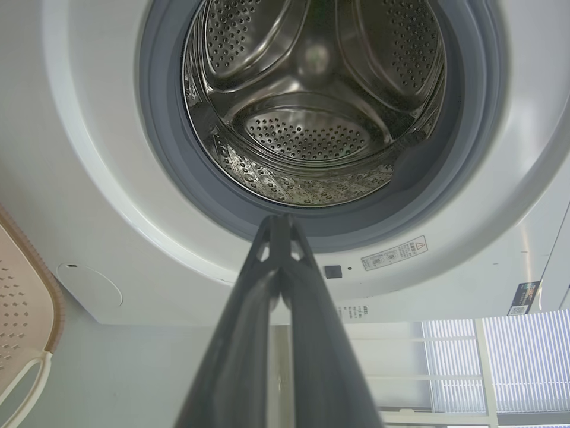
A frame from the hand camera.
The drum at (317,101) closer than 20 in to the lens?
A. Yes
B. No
B
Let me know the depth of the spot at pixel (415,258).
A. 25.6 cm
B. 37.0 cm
B
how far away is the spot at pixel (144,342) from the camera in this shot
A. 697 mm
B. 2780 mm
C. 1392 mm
A
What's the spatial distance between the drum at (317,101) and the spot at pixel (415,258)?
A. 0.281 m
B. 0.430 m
B
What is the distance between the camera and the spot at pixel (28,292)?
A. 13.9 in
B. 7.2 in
A
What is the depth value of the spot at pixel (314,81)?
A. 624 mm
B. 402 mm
A
